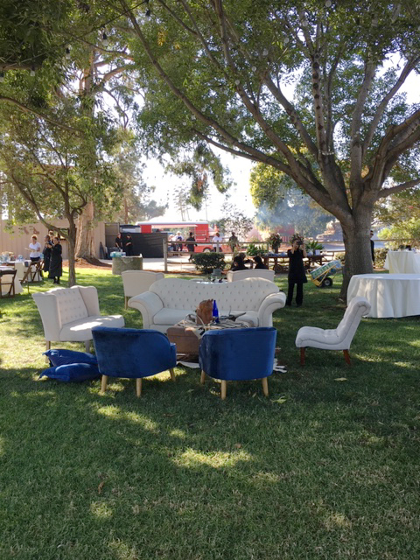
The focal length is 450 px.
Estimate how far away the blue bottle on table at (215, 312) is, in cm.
555.1
